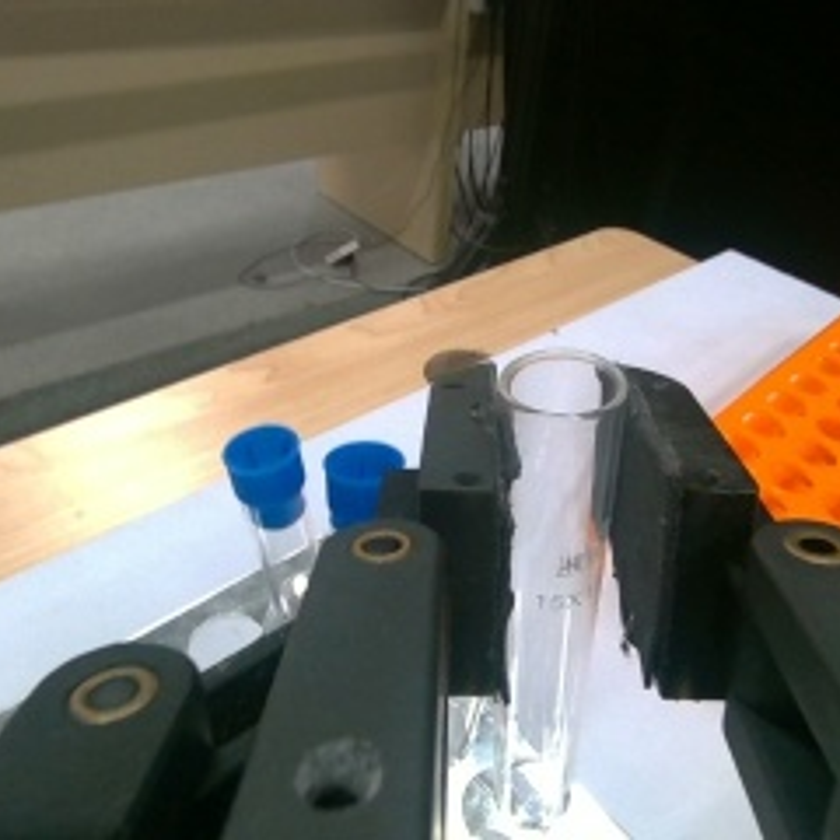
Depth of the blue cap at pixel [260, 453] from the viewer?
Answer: 15.9 cm.
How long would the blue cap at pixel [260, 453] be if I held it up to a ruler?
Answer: 2.2 cm.
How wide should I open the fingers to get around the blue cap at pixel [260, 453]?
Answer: 1.4 cm.
